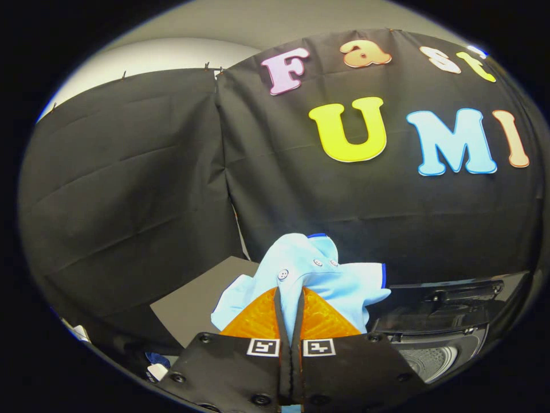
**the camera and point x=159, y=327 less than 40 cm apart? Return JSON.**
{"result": false}

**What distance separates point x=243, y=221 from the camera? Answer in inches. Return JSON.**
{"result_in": 38.2}

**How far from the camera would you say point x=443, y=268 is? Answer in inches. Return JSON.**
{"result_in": 21.1}

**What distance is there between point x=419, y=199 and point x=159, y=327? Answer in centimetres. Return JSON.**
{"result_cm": 141.7}

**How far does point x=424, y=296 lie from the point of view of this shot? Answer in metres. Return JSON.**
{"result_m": 0.214}

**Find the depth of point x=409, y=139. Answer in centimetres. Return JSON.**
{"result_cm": 53.3}

